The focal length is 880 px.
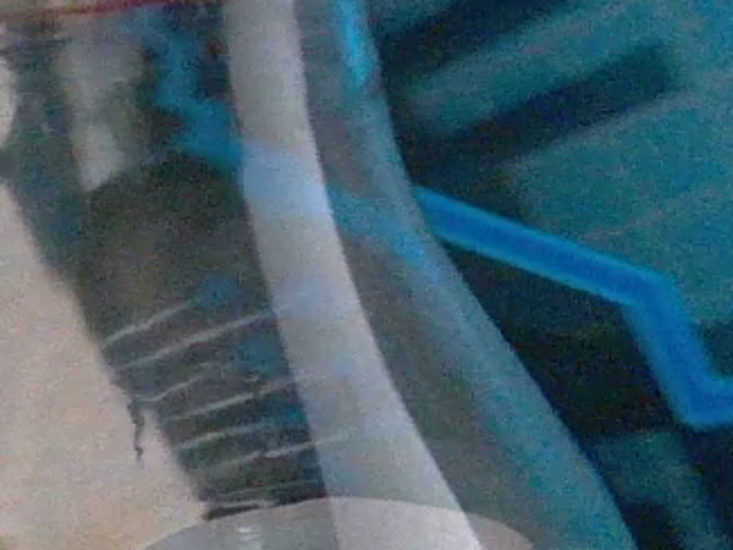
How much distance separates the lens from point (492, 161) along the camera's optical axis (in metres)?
0.34

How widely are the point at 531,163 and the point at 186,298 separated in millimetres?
284

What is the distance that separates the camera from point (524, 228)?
346 millimetres

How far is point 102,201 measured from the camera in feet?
0.20

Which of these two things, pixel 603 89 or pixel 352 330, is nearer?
pixel 352 330

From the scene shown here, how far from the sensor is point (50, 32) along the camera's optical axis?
0.195 ft

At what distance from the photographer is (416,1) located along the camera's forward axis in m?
0.32

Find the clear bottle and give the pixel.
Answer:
(217,294)

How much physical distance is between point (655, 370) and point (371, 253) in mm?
318

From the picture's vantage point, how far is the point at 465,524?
2.44 inches

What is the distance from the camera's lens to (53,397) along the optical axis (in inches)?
2.44

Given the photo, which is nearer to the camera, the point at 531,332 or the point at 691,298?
the point at 691,298

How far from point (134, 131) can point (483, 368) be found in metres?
0.03

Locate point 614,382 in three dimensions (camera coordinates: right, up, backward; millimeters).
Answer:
(99, -43, -368)

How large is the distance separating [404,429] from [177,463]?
1.6 centimetres

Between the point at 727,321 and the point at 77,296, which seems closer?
the point at 77,296

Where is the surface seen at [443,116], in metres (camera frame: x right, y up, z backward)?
(0.028, 0.059, -0.333)

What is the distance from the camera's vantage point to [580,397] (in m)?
0.38
